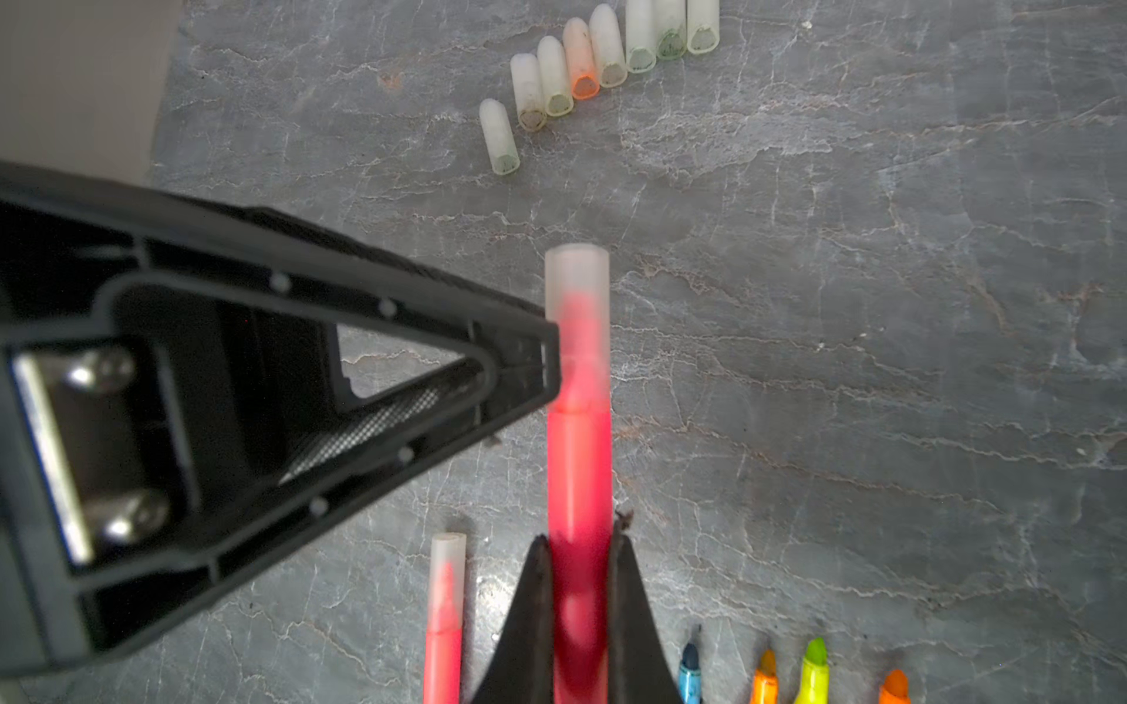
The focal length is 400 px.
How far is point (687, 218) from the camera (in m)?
0.19
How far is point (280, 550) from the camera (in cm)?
6.6
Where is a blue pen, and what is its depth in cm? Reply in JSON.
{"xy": [690, 658], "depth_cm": 14.8}
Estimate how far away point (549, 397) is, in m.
0.08
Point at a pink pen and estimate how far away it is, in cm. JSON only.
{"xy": [577, 265], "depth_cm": 9.1}
